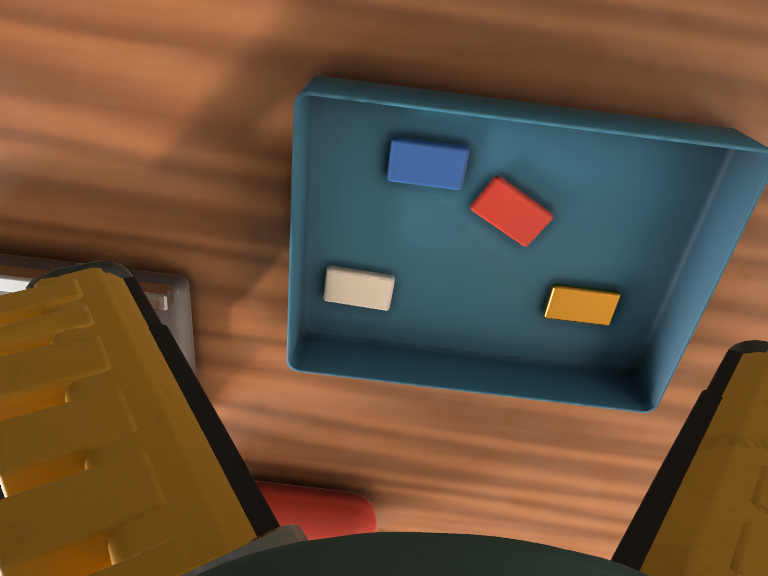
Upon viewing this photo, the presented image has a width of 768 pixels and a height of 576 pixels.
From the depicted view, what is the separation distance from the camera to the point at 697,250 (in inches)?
16.54

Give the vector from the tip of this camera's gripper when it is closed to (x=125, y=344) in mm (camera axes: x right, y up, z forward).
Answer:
(-47, 7, -32)

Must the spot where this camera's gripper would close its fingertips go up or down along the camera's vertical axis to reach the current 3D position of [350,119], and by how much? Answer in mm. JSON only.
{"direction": "up", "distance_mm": 133}

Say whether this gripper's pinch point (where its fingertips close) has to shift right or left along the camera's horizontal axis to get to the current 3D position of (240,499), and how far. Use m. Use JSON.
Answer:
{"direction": "left", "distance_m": 0.025}

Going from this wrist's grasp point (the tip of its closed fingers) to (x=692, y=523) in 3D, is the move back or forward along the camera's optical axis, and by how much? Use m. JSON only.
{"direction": "back", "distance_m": 0.047}

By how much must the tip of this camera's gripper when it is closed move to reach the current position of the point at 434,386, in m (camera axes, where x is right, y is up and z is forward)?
(0.032, -0.064, 0.338)

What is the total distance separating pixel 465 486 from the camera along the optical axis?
0.587 m

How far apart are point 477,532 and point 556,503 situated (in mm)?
94

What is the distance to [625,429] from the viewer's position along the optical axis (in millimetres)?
535

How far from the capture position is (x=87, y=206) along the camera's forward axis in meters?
0.443

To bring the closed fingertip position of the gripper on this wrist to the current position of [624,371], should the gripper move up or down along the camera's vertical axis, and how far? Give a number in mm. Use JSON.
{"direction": "down", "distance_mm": 58}

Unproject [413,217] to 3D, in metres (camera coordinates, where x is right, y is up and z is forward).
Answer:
(0.022, 0.054, 0.431)

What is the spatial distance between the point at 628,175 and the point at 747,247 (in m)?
0.117

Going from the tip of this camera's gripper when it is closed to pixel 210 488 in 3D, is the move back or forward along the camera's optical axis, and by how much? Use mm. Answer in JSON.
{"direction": "back", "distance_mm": 51}

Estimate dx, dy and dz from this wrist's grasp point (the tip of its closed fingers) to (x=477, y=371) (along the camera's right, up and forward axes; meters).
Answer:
(0.070, -0.055, 0.359)

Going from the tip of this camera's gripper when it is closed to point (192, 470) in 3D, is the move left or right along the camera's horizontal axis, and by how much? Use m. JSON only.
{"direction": "left", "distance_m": 0.031}

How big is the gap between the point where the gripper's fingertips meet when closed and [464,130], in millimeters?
308

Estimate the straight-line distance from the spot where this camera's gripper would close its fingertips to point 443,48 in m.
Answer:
0.308

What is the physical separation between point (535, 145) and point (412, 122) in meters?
0.088

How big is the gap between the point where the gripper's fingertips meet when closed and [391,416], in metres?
0.438
